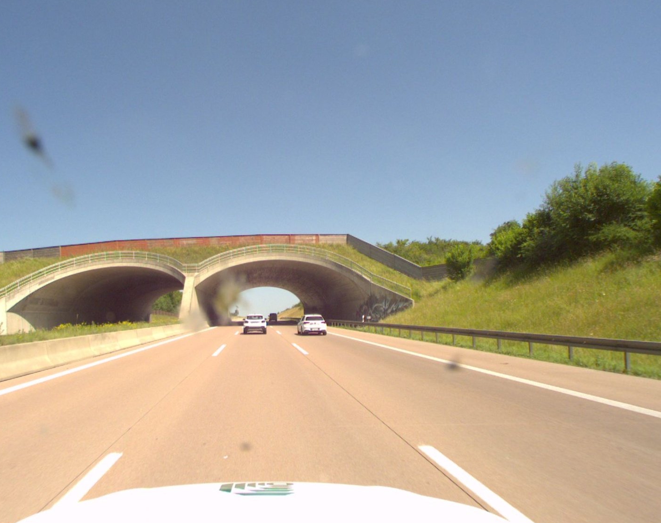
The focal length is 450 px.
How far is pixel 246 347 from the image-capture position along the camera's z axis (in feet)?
65.2

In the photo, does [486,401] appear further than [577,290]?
No

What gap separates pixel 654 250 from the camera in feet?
82.2

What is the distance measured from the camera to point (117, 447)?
476 centimetres

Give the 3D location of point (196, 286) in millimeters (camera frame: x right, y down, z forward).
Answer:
(-16247, 2927, 52331)

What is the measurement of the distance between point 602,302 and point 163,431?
63.9 ft

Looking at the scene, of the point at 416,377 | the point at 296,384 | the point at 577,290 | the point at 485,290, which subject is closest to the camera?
the point at 296,384

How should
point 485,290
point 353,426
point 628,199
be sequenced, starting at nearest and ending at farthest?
point 353,426 → point 628,199 → point 485,290

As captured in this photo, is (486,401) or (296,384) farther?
(296,384)

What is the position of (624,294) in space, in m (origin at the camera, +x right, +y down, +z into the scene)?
(11.67, 1.47, 21.01)

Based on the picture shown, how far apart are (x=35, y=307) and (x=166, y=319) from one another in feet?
90.8

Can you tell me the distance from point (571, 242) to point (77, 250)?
5602 centimetres

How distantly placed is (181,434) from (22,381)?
6921 millimetres

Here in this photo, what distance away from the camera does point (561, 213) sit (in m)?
32.5

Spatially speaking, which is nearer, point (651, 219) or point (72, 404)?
point (72, 404)

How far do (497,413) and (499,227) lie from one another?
1801 inches

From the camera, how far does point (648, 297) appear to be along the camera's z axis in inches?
769

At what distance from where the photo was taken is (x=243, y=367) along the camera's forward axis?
12.6 meters

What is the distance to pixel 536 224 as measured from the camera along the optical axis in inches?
1464

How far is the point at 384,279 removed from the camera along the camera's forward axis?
54.0m

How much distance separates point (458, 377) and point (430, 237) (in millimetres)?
56240

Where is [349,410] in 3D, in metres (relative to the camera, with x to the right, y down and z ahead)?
(0.25, 2.30, 7.04)

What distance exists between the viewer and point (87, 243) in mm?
58382
